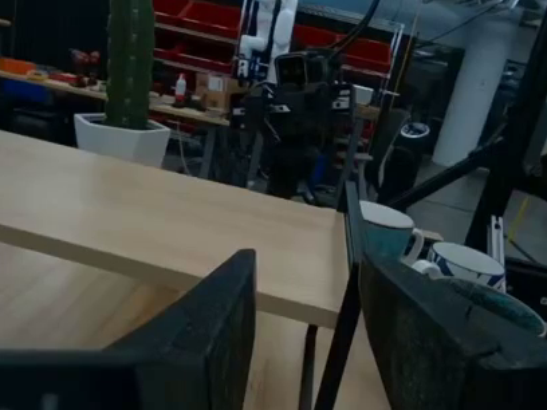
Query: Pixel (227, 357) or pixel (441, 78), which one's closer? Reply in plain English.
Result: Between pixel (227, 357) and pixel (441, 78), the nearer to the camera turns out to be pixel (227, 357).
Query: Pixel (518, 43) or pixel (0, 307), which one's closer? Reply in plain English.
Result: Between pixel (518, 43) and pixel (0, 307), the nearer to the camera turns out to be pixel (0, 307).
Query: Pixel (176, 98) or pixel (11, 253), which one's closer? Reply in plain English.
Result: Between pixel (176, 98) and pixel (11, 253), the nearer to the camera turns out to be pixel (11, 253).
Query: What's the camera's distance to pixel (74, 213) in inches? Reply in plain English.
Result: The camera is separated from pixel (74, 213) by 11.4 inches.
Query: Could you tell me how far apart pixel (176, 98) and pixel (227, 357) really are in inches? Reply in plain English.
Result: From pixel (176, 98) to pixel (227, 357) it is 124.5 inches.
